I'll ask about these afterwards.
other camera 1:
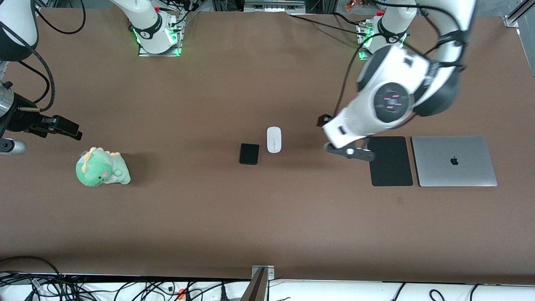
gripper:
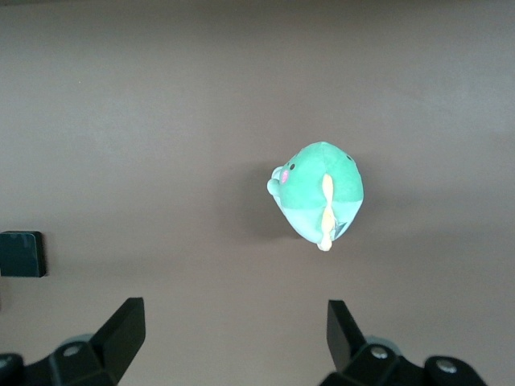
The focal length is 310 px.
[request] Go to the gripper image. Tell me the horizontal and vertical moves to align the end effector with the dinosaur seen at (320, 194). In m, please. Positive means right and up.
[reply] [+0.082, +0.037]
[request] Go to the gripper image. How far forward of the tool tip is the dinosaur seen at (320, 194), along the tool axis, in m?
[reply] 0.198
